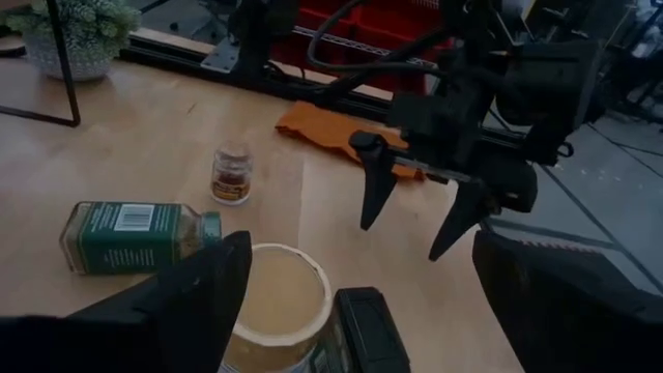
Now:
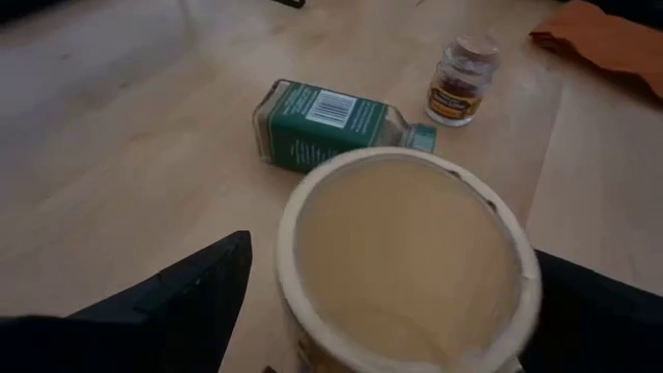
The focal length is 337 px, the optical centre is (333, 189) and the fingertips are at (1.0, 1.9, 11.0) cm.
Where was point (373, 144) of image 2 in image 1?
[175, 236]
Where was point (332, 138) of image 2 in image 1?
[141, 240]
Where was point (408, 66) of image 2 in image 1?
[191, 164]
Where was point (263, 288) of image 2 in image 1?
out of view
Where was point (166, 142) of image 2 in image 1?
out of view
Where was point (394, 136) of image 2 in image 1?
[190, 225]
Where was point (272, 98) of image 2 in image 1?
[77, 220]
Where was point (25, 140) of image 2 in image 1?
out of view
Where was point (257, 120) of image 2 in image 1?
[66, 242]
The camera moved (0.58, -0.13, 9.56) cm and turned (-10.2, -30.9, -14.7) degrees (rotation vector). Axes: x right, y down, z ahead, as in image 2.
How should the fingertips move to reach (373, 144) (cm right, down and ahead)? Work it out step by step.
Match in image 1: (175, 236)
Lens distortion: small
Without the rotation = (175, 236) rotated by (10.2, 30.9, 14.7) degrees = (367, 158)
Shift in y = 158 - 144 = 14 px
Pixels from centre = 158 - 189 = -31 px
Depth = (focal length · move down - pixels from centre · move ahead) / shift = (337 · (-0.13) - (-31) · 9.56) / 14 = (-43.81 - (-296.36)) / 14 = 252.55 / 14 = 18.0 cm
Right of the camera = (x - centre x) · depth / focal length = (373 - 333) · 18.0 / 337 = 2.1 cm
Down from the camera = (y - centre y) · depth / focal length = (144 - 189) · 18.0 / 337 = -2.4 cm
Offset = (right, down, depth) - fingertips = (2.1, -2.4, 18.0) - (1.0, 1.9, 11.0) = (1.1, -4.3, 7.0) cm
Would closing now pinch that exact spot? no
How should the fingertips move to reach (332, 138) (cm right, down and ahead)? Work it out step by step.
Match in image 1: (141, 240)
Lens distortion: small
Without the rotation = (141, 240) rotated by (10.2, 30.9, 14.7) degrees = (341, 154)
Shift in y = 154 - 138 = 16 px
Pixels from centre = 154 - 189 = -35 px
Depth = (focal length · move down - pixels from centre · move ahead) / shift = (337 · (-0.13) - (-35) · 9.56) / 16 = (-43.81 - (-334.6)) / 16 = 290.79 / 16 = 18.2 cm
Right of the camera = (x - centre x) · depth / focal length = (332 - 333) · 18.2 / 337 = -0.1 cm
Down from the camera = (y - centre y) · depth / focal length = (138 - 189) · 18.2 / 337 = -2.8 cm
Offset = (right, down, depth) - fingertips = (-0.1, -2.8, 18.2) - (1.0, 1.9, 11.0) = (-1.1, -4.7, 7.2) cm
Would closing now pinch that exact spot? no
